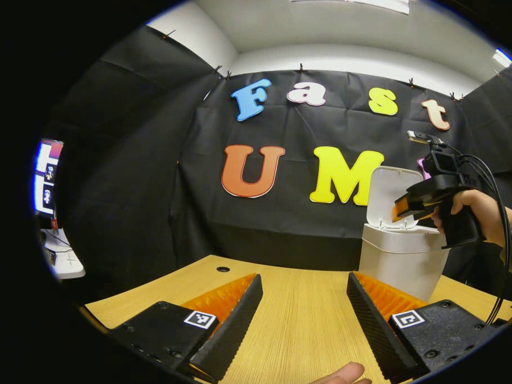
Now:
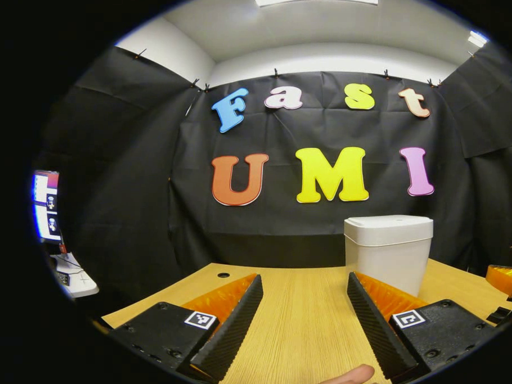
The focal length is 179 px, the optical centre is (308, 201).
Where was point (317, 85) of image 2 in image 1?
[341, 85]
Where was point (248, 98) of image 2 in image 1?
[270, 89]
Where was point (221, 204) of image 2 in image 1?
[229, 194]
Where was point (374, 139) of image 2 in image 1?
[394, 146]
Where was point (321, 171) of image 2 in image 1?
[338, 171]
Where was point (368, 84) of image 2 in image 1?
[392, 90]
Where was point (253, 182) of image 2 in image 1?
[266, 175]
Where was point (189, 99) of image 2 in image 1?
[209, 84]
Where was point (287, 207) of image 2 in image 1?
[299, 205]
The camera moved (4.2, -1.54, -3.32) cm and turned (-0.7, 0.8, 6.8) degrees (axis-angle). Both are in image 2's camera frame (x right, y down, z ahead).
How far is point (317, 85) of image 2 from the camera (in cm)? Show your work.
In image 1: (341, 85)
Lens distortion: too large to triangulate
Depth by eye ~ 87.5 cm
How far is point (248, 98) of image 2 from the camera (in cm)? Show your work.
In image 1: (270, 89)
Lens distortion: too large to triangulate
Depth by eye ~ 86.2 cm
